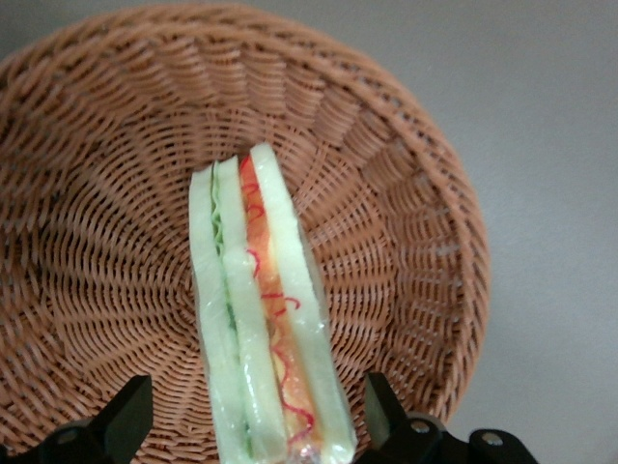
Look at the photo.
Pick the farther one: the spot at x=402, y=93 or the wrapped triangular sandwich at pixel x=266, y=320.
The spot at x=402, y=93
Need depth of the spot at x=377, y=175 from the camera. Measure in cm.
21.3 centimeters
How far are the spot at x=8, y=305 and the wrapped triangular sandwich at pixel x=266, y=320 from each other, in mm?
168 millimeters
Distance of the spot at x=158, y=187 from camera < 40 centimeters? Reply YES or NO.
YES
